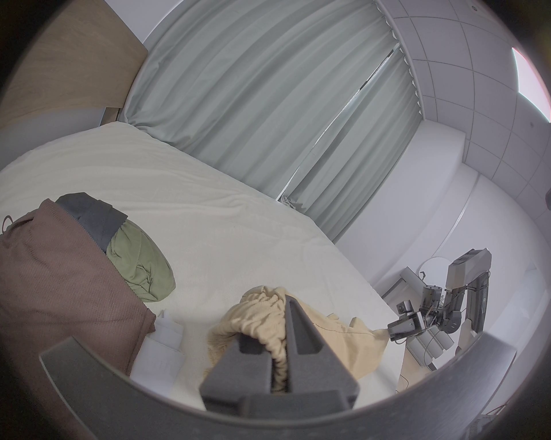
Q: between point (318,233) and point (255,95) which is further from camera
Answer in a sentence.
A: It would be point (318,233).
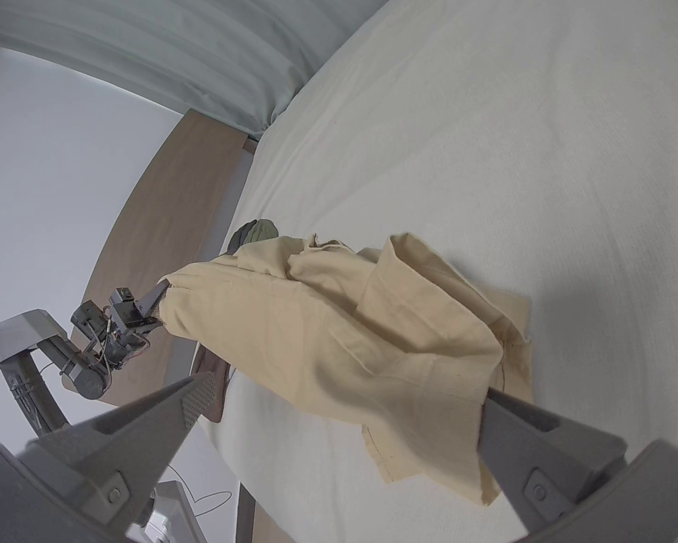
Q: between point (346,48) and point (422,199) which is further from camera
Answer in a sentence.
A: It would be point (346,48).
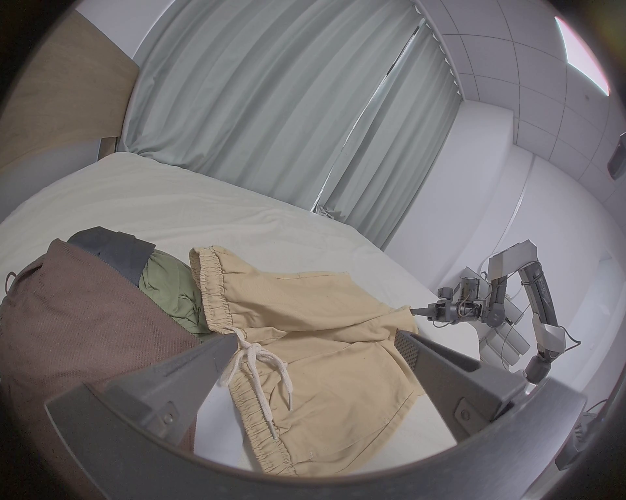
Q: between point (195,188) and point (219,369) which is further from camera
Answer in a sentence.
A: It would be point (195,188).
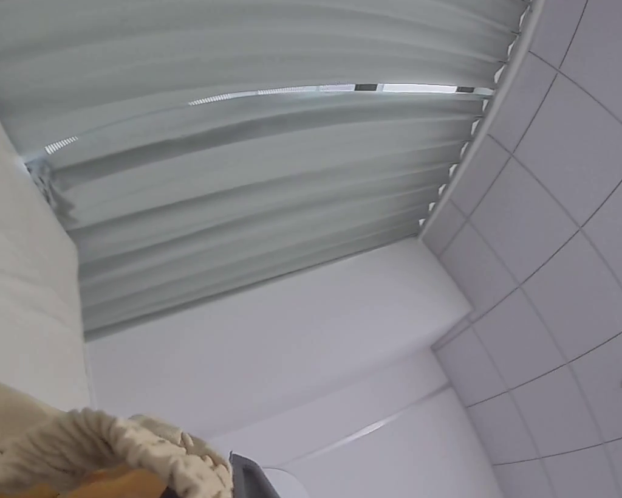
Q: between point (235,376) and point (30,309) which is further from camera
Answer in a sentence.
A: It would be point (235,376).
